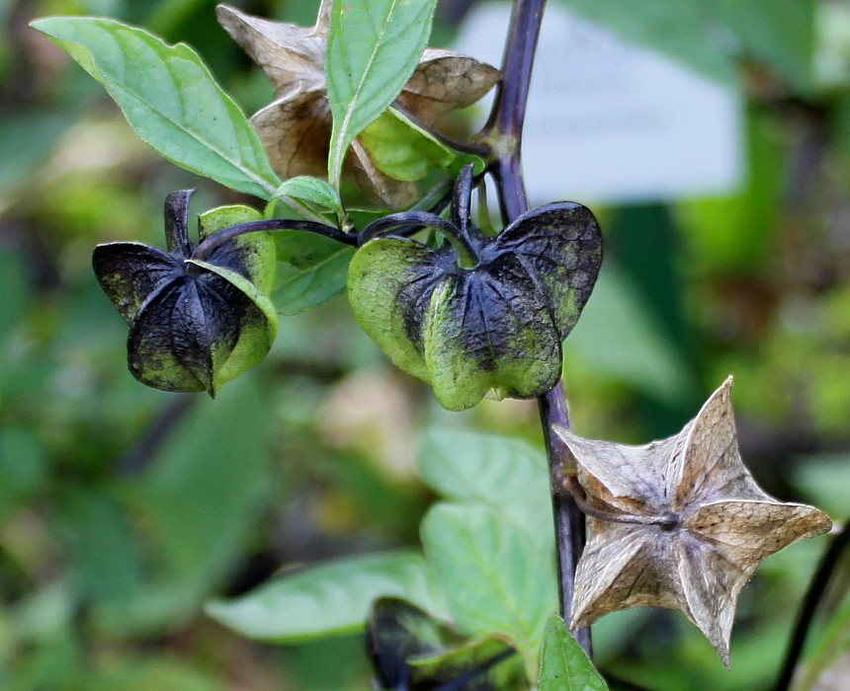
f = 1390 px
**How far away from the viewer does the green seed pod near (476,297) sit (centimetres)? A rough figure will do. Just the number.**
17

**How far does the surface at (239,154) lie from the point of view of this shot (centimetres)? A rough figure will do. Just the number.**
19

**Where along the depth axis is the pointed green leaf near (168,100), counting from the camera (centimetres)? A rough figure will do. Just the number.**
19

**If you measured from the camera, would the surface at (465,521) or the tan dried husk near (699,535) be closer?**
tan dried husk near (699,535)

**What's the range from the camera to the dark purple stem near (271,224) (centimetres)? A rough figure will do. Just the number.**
18

